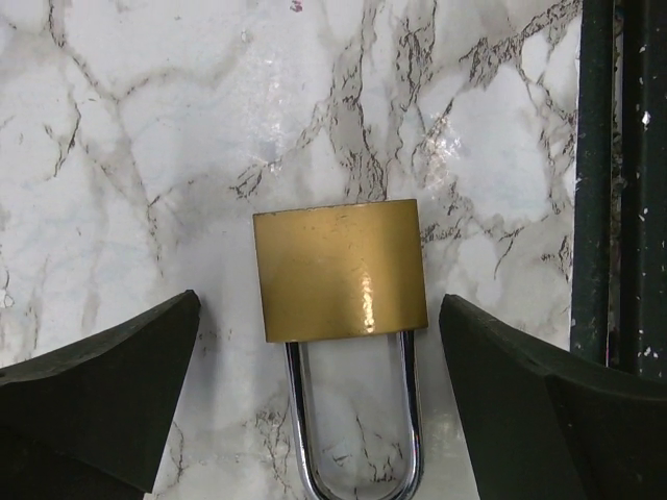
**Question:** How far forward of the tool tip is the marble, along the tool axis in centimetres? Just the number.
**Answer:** 5.5

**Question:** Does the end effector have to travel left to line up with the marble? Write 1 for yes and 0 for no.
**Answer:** 1

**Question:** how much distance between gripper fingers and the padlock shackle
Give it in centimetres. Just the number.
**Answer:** 3.5

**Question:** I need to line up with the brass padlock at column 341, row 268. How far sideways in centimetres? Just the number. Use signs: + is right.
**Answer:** 0.8

